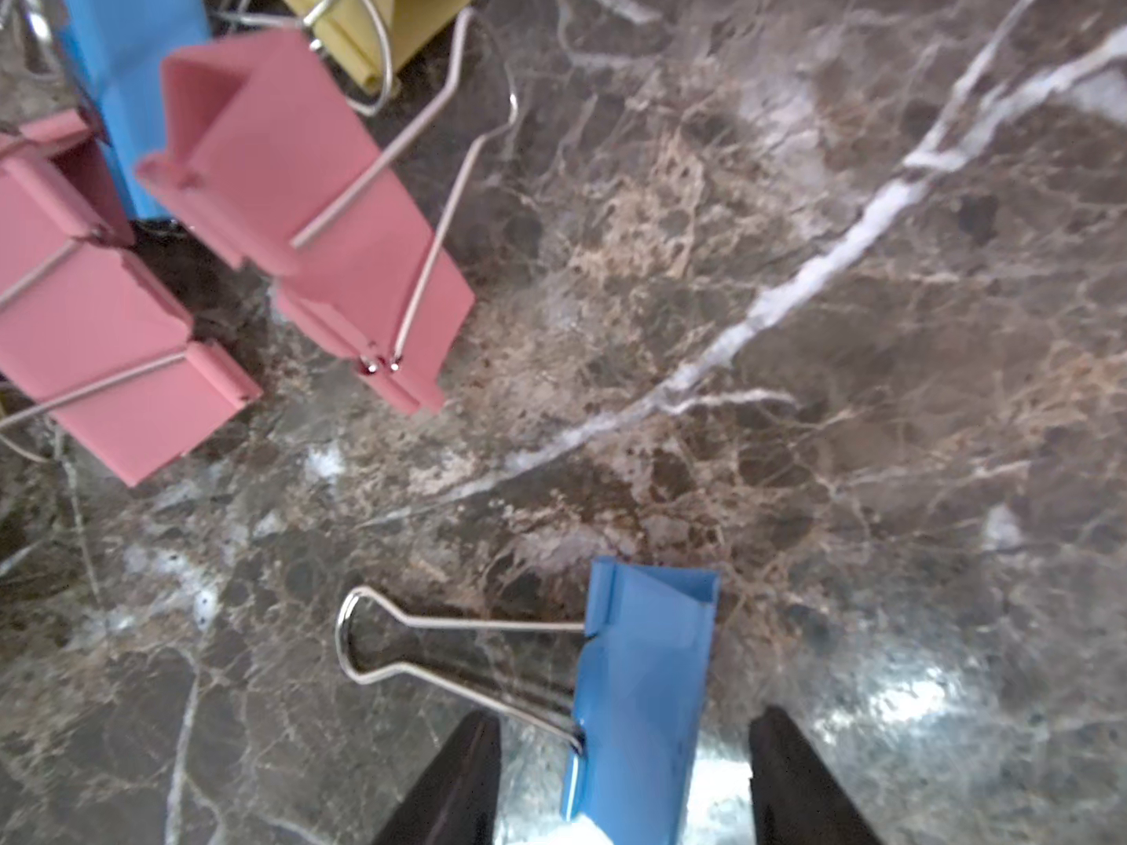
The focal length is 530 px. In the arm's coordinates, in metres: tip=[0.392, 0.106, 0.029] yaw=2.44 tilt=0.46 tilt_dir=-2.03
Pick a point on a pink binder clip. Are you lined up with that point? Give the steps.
Pink binder clip: pixel (268, 166)
Going straight down, the gripper lands at: (622, 727)
Error right in the picture ≈ -0.041 m
Error up in the picture ≈ 0.083 m
Picture right, in the arm's axes = (cos(yaw), sin(yaw)) = (cos(2.44), sin(2.44)) = (-0.764, 0.645)
Picture up, in the arm's axes = (-sin(yaw), cos(yaw)) = (-0.645, -0.764)
Move = error right · picture right + error up · picture up = -0.041 · (-0.764, 0.645) + 0.083 · (-0.645, -0.764) = (-0.022, -0.090) m
Target = tip + move = (0.392, 0.106) + (-0.022, -0.090) = (0.370, 0.016) m
Distance to move = √((-0.022)² + (-0.090)²) = 0.093 m
Lined up (within 0.02 m)? 0.093 ≥ 0.02, so no
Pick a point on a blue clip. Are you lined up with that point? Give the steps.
Blue clip: pixel (656, 709)
Going straight down, the gripper lands at: (622, 727)
Error right in the picture ≈ 0.007 m
Error up in the picture ≈ 0.004 m
Picture right, in the arm's axes = (cos(yaw), sin(yaw)) = (cos(2.44), sin(2.44)) = (-0.764, 0.645)
Picture up, in the arm's axes = (-sin(yaw), cos(yaw)) = (-0.645, -0.764)
Move = error right · picture right + error up · picture up = 0.007 · (-0.764, 0.645) + 0.004 · (-0.645, -0.764) = (-0.008, 0.001) m
Target = tip + move = (0.392, 0.106) + (-0.008, 0.001) = (0.384, 0.107) m
Distance to move = √((-0.008)² + 0.001²) = 0.008 m
Lined up (within 0.02 m)? 0.008 < 0.02, so yes
